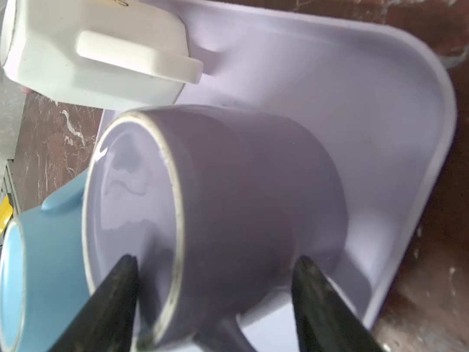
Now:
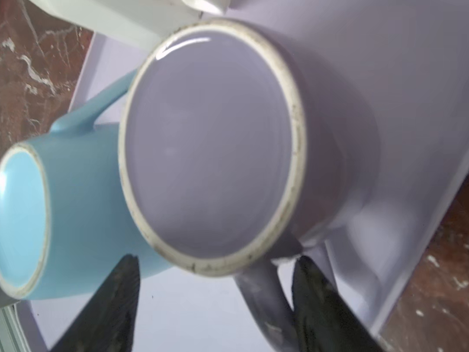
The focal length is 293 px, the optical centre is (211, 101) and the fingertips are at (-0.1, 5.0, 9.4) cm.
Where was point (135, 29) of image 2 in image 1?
[122, 102]
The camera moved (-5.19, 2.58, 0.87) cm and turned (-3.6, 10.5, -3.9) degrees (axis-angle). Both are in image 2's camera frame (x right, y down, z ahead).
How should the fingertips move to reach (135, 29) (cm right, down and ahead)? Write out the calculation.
Same point in image 1: (122, 102)
Lens distortion: small
Without the rotation = (122, 102) rotated by (3.6, -10.5, 3.9) degrees = (60, 74)
Shift in x = 60 - 135 = -75 px
Pixels from centre = 60 - 211 = -151 px
Depth = (focal length * move right - pixels from centre * move ahead) / shift = (293 * (-5.19) - (-151) * 0.87) / (-75) = (-1520.67 - (-131.37)) / (-75) = -1389.3 / (-75) = 18.5 cm
Right of the camera ≈ -4.8 cm
Down from the camera ≈ -4.3 cm
From the fingertips = (right, down, depth) - fingertips = (-4.8, -4.3, 18.5) - (-0.1, 5.0, 9.4) = (-4.7, -9.3, 9.1) cm
Would the fingertips close on that exact spot? no
